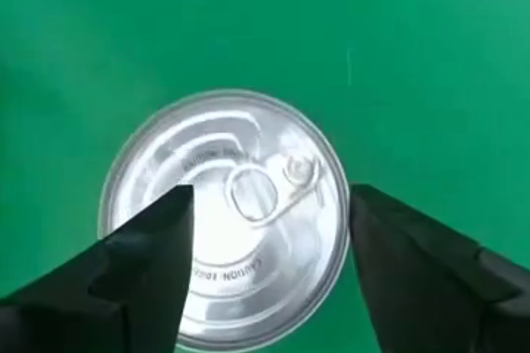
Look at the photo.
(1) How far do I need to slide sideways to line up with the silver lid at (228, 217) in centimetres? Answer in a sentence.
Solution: Taken left-right from the claw, the silver lid at (228, 217) is located 1.2 centimeters left.
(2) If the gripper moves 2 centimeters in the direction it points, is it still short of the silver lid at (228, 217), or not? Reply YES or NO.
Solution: YES
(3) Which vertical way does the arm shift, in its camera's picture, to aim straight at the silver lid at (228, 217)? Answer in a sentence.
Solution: For the jaws to point directly at the silver lid at (228, 217), the camera frame direction is down.
